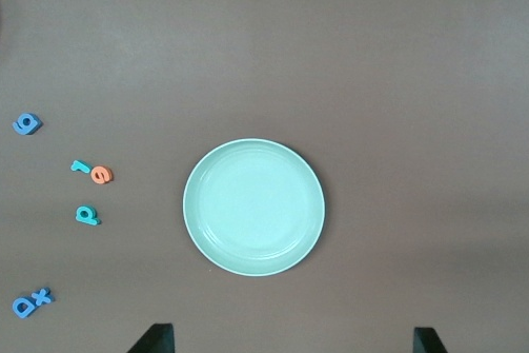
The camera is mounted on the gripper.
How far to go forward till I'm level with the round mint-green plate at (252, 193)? Around 0.426 m
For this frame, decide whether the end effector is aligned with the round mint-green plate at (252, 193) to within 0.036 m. No
